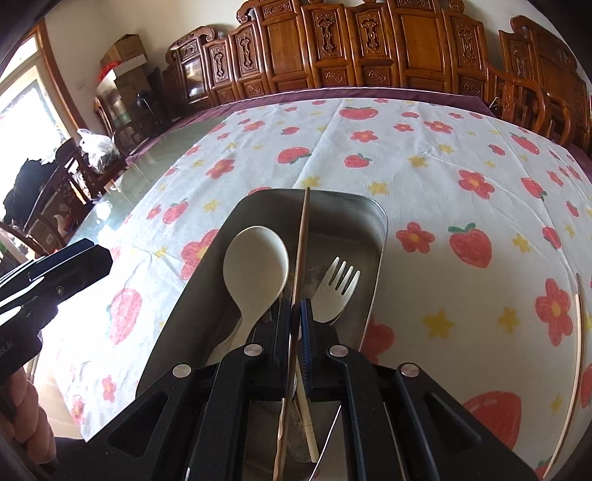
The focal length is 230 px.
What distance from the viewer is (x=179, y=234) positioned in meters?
0.277

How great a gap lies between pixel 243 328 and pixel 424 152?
31.6 cm

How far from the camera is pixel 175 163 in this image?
458mm

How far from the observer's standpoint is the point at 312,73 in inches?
38.01

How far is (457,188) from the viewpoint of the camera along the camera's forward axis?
0.218 meters

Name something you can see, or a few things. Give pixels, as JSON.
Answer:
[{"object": "brown chopstick", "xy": [302, 244]}, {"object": "metal tray", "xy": [377, 236]}]

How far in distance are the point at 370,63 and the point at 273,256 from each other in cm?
115.5

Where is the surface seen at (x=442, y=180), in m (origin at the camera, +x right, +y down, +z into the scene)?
(0.179, -0.075, 0.231)

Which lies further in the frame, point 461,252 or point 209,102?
point 209,102

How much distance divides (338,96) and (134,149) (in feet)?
4.382

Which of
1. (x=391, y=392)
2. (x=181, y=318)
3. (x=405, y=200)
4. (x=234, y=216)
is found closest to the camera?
(x=391, y=392)

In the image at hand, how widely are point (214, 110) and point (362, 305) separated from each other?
1444 mm

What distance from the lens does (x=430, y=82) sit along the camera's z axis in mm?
746

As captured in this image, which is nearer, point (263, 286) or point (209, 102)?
point (263, 286)

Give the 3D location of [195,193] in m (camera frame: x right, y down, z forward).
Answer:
(-0.160, -0.076, 0.333)

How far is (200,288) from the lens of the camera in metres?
0.157

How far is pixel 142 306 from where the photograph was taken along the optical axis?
0.215 meters

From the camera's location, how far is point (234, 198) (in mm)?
294
